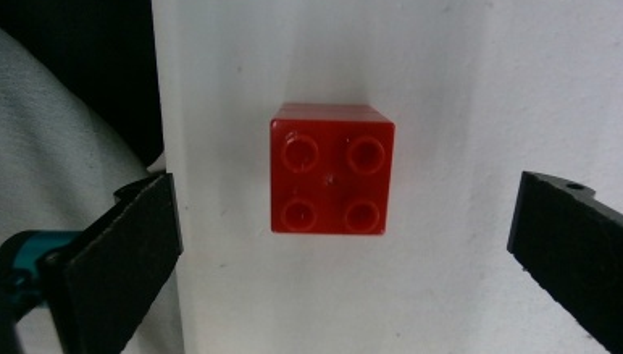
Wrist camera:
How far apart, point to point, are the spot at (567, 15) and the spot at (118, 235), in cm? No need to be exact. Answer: 16 cm.
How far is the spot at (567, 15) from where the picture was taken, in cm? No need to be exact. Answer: 12 cm.
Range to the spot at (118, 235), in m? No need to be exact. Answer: 0.07 m.
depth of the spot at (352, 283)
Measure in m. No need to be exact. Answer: 0.15 m.
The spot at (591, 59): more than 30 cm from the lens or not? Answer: No.
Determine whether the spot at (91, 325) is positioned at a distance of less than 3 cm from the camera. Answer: No.
